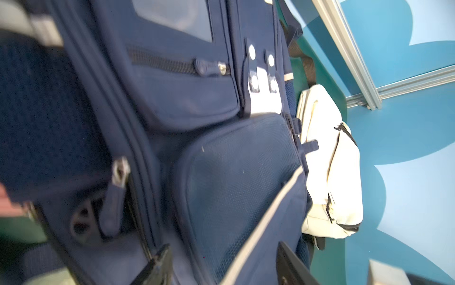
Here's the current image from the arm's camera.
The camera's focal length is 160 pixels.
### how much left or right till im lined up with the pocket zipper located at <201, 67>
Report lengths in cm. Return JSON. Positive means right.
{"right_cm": -2.0}

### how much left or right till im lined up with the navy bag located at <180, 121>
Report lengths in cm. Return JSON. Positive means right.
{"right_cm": -3.2}

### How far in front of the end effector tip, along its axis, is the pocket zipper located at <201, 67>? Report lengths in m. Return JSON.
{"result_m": 0.083}

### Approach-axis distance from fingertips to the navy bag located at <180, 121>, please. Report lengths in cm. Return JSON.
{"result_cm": 4.9}

